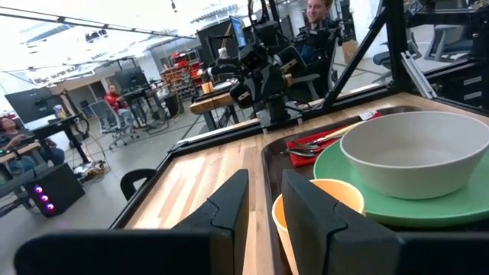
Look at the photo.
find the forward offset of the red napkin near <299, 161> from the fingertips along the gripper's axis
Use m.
0.366 m
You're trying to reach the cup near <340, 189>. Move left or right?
right
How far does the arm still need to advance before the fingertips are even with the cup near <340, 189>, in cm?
12.8 cm
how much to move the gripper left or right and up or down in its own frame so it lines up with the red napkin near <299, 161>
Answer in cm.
9.8 cm to the right / 16.0 cm down
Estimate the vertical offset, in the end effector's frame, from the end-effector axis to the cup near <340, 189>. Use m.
0.081 m down
